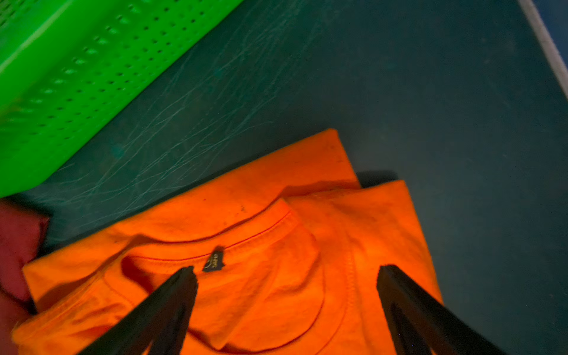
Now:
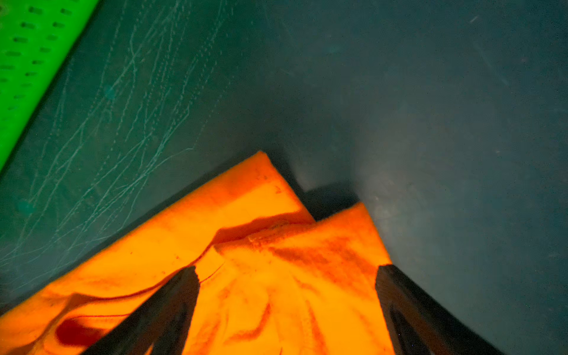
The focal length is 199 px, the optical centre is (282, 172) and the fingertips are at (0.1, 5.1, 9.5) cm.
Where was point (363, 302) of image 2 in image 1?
[401, 261]
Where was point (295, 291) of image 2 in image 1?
[345, 245]
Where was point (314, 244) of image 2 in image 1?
[365, 204]
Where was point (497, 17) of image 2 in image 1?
[502, 62]
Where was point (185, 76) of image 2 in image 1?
[278, 69]
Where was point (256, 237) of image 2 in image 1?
[319, 194]
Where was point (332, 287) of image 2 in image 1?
[377, 244]
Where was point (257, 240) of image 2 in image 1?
[320, 195]
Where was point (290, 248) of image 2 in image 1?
[347, 204]
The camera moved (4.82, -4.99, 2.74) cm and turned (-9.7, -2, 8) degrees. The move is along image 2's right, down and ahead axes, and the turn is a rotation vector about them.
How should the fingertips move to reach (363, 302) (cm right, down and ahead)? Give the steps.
Same point in image 1: (401, 261)
Lens distortion: small
With the camera's turn undone = (401, 261) rotated by (9.7, 2, -8) degrees = (413, 208)
Parallax in y = 208 − 302 = -94 px
Pixels from centre = 208 − 172 = 36 px
Depth = (focal length × move down − pixels from centre × move ahead) ÷ parallax = (199 × (-4.99) − 36 × 2.74) ÷ (-94) = (-993.01 − 98.64) ÷ (-94) = -1091.65 ÷ (-94) = 11.6 cm
Right of the camera ≈ 4.7 cm
Down from the camera ≈ 7.1 cm
Offset = (right, down, depth) − fingertips = (4.7, 7.1, 11.6) − (0.1, 5.1, 9.5) = (4.6, 2.0, 2.1) cm
If I closed now, would that point be between the fingertips? no
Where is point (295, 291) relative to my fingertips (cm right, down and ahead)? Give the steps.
Same point in image 1: (345, 245)
Lens distortion: small
With the camera's turn undone = (345, 245) rotated by (9.7, 2, -8) degrees = (357, 200)
Parallax in y = 200 − 291 = -91 px
Pixels from centre = 200 − 172 = 28 px
Depth = (focal length × move down − pixels from centre × move ahead) ÷ parallax = (199 × (-4.99) − 28 × 2.74) ÷ (-91) = (-993.01 − 76.72) ÷ (-91) = -1069.73 ÷ (-91) = 11.8 cm
Right of the camera ≈ 0.8 cm
Down from the camera ≈ 6.6 cm
Offset = (right, down, depth) − fingertips = (0.8, 6.6, 11.8) − (0.1, 5.1, 9.5) = (0.7, 1.5, 2.3) cm
If I closed now, would that point be between the fingertips? no
